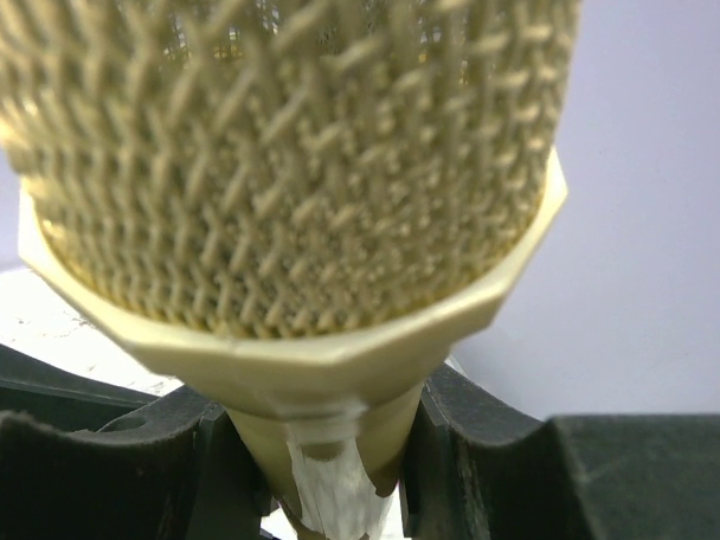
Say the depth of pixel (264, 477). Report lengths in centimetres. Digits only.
9.8
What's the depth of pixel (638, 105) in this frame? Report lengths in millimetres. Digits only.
291
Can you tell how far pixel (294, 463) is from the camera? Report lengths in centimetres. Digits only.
8.4
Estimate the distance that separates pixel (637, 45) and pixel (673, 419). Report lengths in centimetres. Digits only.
32.3
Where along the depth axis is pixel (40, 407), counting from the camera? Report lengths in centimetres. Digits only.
13.7
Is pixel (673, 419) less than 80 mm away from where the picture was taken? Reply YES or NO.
YES.
